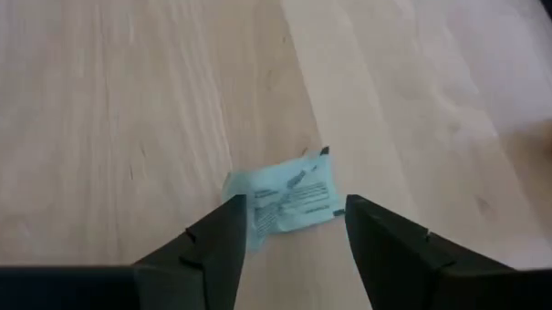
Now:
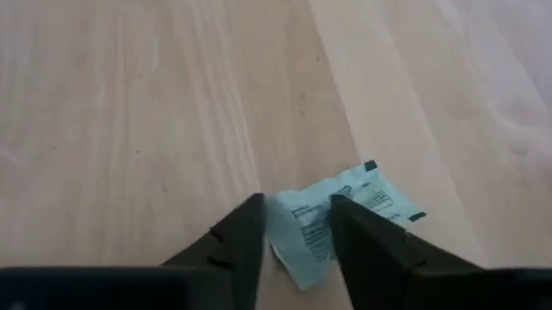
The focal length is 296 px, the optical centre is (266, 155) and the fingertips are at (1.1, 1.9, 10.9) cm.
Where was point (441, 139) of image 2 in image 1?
[389, 118]
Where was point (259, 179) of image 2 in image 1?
[229, 147]
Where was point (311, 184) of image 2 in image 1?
[276, 161]
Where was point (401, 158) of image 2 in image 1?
[355, 136]
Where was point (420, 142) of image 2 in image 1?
[371, 122]
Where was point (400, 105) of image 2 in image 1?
[355, 91]
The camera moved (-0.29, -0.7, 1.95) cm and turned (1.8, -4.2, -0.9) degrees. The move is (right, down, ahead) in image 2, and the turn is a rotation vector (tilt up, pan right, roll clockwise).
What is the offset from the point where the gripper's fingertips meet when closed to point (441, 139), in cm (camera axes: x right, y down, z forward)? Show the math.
Same point in image 1: (389, 118)
Lens distortion: small
Without the rotation = (389, 118) rotated by (-1.8, 4.2, 0.9) degrees = (415, 128)
Shift in x = 415 − 441 = -26 px
Pixels from centre = 415 − 266 = 149 px
Depth = (focal length × move right − pixels from centre × move ahead) ÷ shift = (296 × (-0.29) − 149 × 1.95) ÷ (-26) = (-85.84 − 290.55) ÷ (-26) = -376.39 ÷ (-26) = 14.5 cm
Right of the camera = (x − centre x) × depth ÷ focal length = (441 − 266) × 14.5 ÷ 296 = 8.6 cm
Down from the camera = (y − centre y) × depth ÷ focal length = (139 − 155) × 14.5 ÷ 296 = -0.8 cm
From the fingertips = (right, down, depth) − fingertips = (8.6, -0.8, 14.5) − (1.1, 1.9, 10.9) = (7.5, -2.7, 3.6) cm
If I closed now, would that point be between the fingertips? no
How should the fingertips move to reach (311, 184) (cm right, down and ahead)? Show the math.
Same point in image 1: (276, 161)
Lens distortion: small
Without the rotation = (276, 161) rotated by (-1.8, 4.2, 0.9) degrees = (298, 171)
Shift in x = 298 − 311 = -13 px
Pixels from centre = 298 − 266 = 32 px
Depth = (focal length × move right − pixels from centre × move ahead) ÷ shift = (296 × (-0.29) − 32 × 1.95) ÷ (-13) = (-85.84 − 62.4) ÷ (-13) = -148.24 ÷ (-13) = 11.4 cm
Right of the camera = (x − centre x) × depth ÷ focal length = (311 − 266) × 11.4 ÷ 296 = 1.7 cm
Down from the camera = (y − centre y) × depth ÷ focal length = (184 − 155) × 11.4 ÷ 296 = 1.1 cm
From the fingertips = (right, down, depth) − fingertips = (1.7, 1.1, 11.4) − (1.1, 1.9, 10.9) = (0.6, -0.8, 0.5) cm
If I closed now, would that point be between the fingertips? maybe
